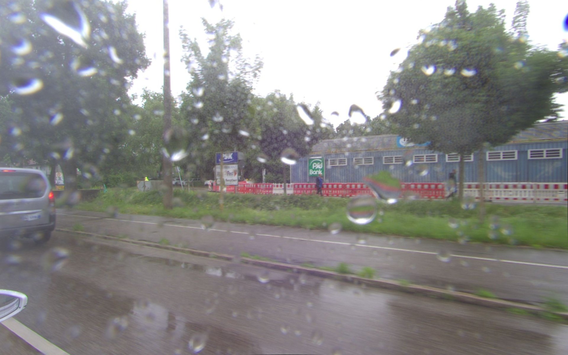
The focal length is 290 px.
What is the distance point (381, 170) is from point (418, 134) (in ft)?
77.5

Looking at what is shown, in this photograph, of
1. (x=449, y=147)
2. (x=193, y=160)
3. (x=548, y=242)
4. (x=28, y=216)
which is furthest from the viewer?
(x=193, y=160)

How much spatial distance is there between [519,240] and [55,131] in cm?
2064

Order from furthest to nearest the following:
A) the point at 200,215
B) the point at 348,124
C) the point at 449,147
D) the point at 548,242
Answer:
the point at 348,124 > the point at 449,147 > the point at 200,215 > the point at 548,242

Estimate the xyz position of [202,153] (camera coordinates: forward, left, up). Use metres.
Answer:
(24.08, 6.75, 2.39)

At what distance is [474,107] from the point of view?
6590mm

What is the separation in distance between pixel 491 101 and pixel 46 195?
423 inches

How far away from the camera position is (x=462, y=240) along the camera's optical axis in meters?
6.75

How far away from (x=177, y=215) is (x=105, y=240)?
427 centimetres

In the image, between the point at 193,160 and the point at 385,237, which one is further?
the point at 193,160

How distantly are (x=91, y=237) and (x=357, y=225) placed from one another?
7.37m

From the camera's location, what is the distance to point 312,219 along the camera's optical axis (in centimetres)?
889

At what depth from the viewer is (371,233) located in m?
7.71

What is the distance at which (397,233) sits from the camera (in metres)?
7.54

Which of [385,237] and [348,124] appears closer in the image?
[385,237]

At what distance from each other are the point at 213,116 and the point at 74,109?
974 cm

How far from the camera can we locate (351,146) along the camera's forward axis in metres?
34.4

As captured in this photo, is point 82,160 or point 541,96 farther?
point 82,160

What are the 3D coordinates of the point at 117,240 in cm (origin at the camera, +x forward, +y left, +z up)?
(767, 439, -146)

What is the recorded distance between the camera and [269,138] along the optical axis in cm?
1769

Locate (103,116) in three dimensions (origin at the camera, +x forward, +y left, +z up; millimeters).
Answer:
(16133, 10076, 3557)

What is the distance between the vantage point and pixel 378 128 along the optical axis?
196 ft

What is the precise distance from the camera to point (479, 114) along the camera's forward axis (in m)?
6.50
